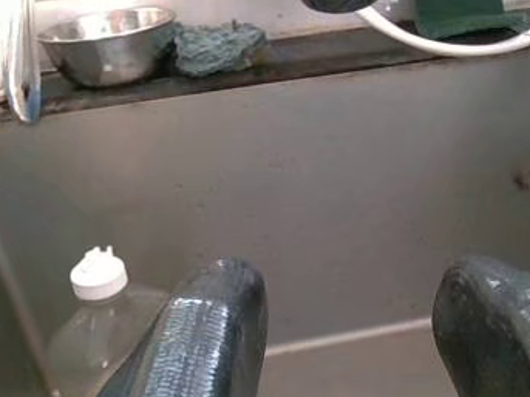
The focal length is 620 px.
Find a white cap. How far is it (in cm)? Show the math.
Pixel: (98, 278)
Edges: (73, 287), (123, 262)
Apparent size = √((123 − 73)² + (287 − 262)²) = 56 px
True size ≈ 2.9 cm
Depth = focal length × true size ÷ apparent size = 620 × 2.9 ÷ 56 = 32.1 cm
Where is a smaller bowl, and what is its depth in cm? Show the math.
Pixel: (115, 47)
Edges: (50, 58), (172, 38)
Apparent size = √((172 − 50)² + (58 − 38)²) = 124 px
True size ≈ 7.5 cm
Depth = focal length × true size ÷ apparent size = 620 × 7.5 ÷ 124 = 37.5 cm
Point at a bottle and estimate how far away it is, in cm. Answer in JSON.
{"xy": [101, 335], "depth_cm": 33.5}
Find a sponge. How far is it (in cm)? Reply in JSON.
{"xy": [458, 3], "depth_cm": 42.8}
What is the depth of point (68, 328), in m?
0.338
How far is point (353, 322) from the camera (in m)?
0.502
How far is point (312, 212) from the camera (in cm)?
44.3
